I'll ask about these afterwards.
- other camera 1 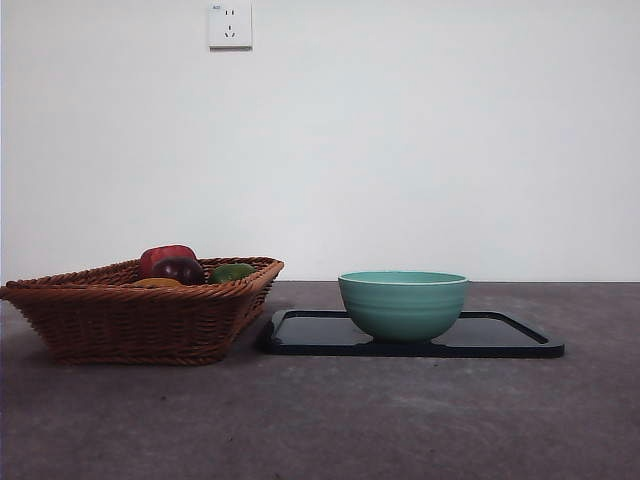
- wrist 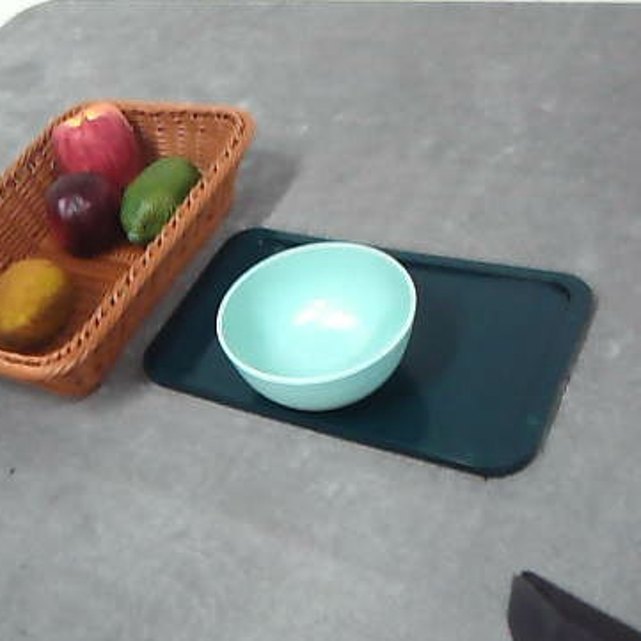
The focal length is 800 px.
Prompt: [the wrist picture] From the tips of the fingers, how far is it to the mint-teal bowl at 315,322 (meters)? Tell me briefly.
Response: The mint-teal bowl at 315,322 is 0.426 meters away.

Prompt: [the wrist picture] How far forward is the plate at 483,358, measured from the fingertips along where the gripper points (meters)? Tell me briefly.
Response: About 0.370 meters.

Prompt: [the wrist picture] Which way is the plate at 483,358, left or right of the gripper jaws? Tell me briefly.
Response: Easy: right.

